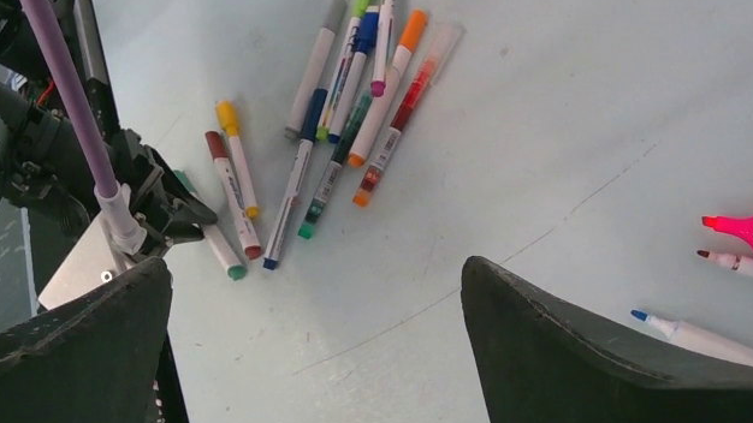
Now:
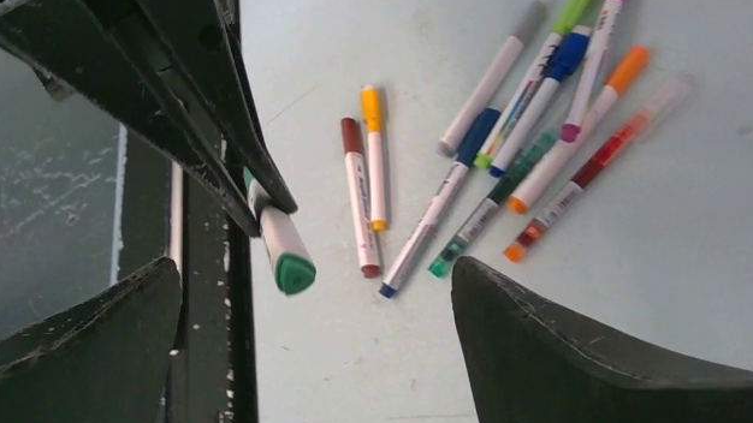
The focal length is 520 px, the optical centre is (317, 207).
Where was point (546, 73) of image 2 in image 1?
[354, 49]
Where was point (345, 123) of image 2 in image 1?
[209, 135]
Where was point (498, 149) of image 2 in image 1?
[331, 119]
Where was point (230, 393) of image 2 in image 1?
[158, 402]
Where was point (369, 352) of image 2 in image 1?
[267, 322]
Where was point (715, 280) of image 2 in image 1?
[510, 170]
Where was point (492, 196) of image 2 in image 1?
[334, 158]
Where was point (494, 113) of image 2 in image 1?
[323, 92]
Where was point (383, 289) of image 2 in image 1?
[266, 263]
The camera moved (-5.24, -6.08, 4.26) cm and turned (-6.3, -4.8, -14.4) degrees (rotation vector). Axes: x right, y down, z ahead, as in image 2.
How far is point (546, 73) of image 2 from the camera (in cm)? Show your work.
Match in image 1: (354, 49)
Lens distortion: small
With the camera's turn undone = (354, 49) rotated by (6.3, 4.8, 14.4) degrees = (448, 3)
Parallax in x = 448 - 546 = -98 px
Pixels from centre = 448 - 317 = 131 px
Depth = (focal length · move right - pixels from centre · move ahead) / parallax = (520 · (-5.24) - 131 · 4.26) / (-98) = (-2724.8 - 558.06) / (-98) = -3282.86 / (-98) = 33.5 cm
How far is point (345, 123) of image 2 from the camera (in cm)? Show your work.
Match in image 1: (209, 135)
Lens distortion: small
With the camera's turn undone = (209, 135) rotated by (6.3, 4.8, 14.4) degrees = (280, 58)
Parallax in x = 280 - 345 = -65 px
Pixels from centre = 280 - 317 = -37 px
Depth = (focal length · move right - pixels from centre · move ahead) / parallax = (520 · (-5.24) - (-37) · 4.26) / (-65) = (-2724.8 - (-157.62)) / (-65) = -2567.18 / (-65) = 39.5 cm
